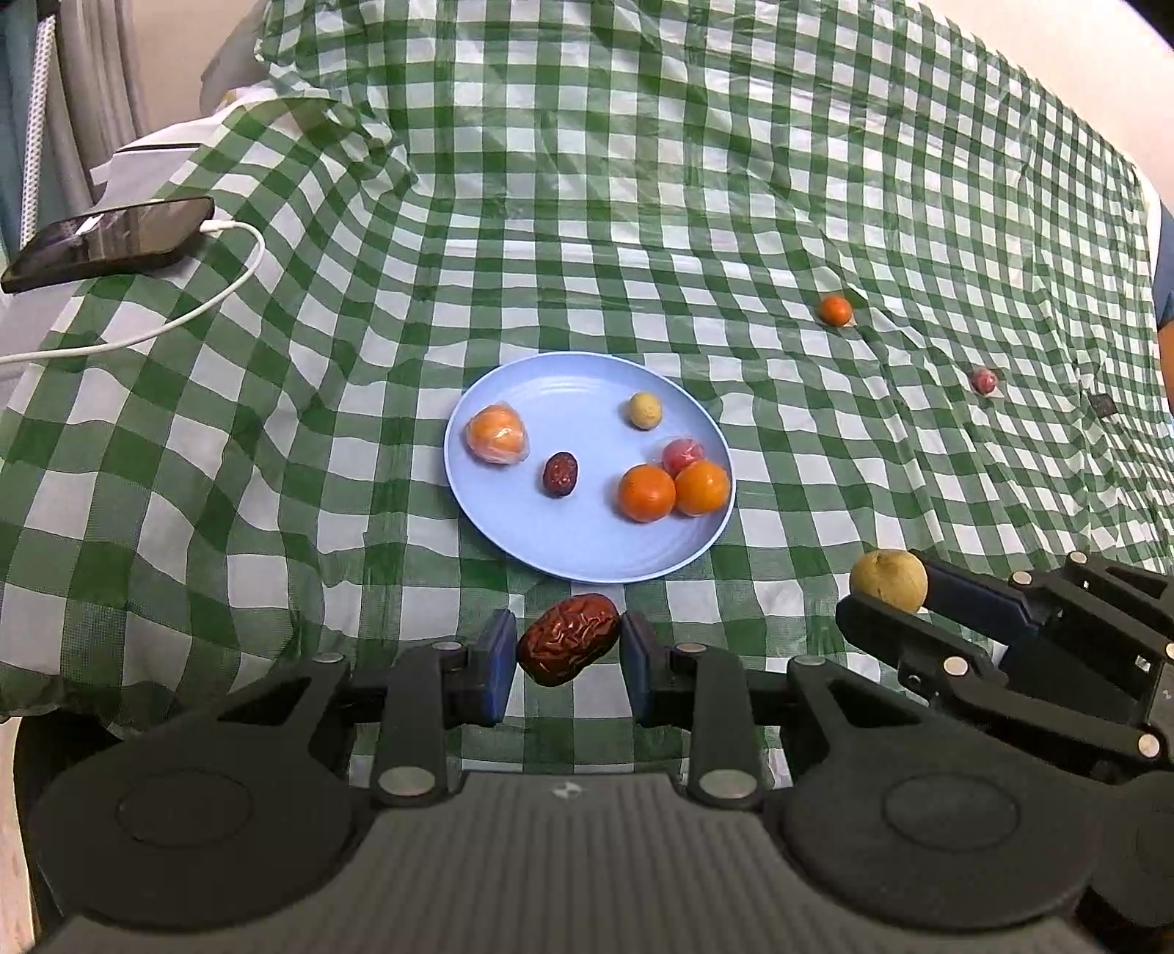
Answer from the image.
Question: Choose which is longer in real life, the wrapped orange fruit seen at (497, 436) or the light blue plate seen at (580, 546).
Answer: light blue plate

Question: Which vertical direction in the image is the small date seen at (559, 474) from the green checked cloth seen at (659, 185)? Answer up or down.
Answer: down

Question: To reach the small date seen at (559, 474), which is stationary, would the pink wrapped fruit seen at (982, 381) move closer to the camera or farther from the camera?
Answer: closer

Question: Does the pink wrapped fruit seen at (982, 381) need to move down or up in the image so that it reaches the light blue plate seen at (580, 546)?
Answer: down

Question: in this photo, which way does the pink wrapped fruit seen at (982, 381) have to slide to end up at the small yellow fruit seen at (645, 409): right or left?
Answer: left

